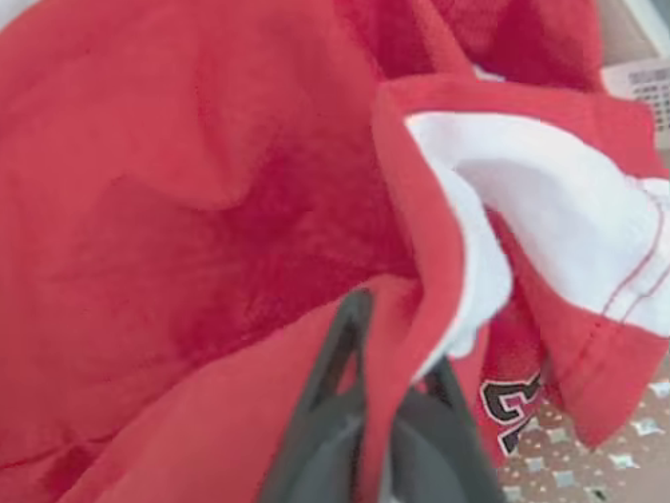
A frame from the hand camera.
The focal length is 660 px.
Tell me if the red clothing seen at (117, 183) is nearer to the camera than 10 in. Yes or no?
yes
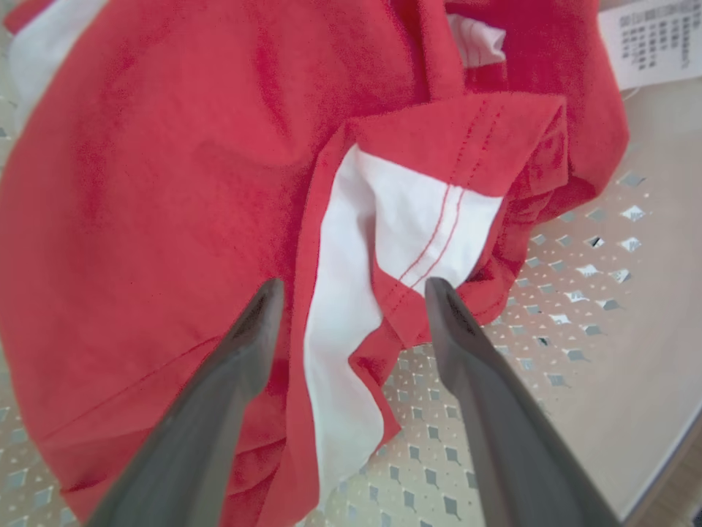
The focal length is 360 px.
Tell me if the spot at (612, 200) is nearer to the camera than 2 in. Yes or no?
no
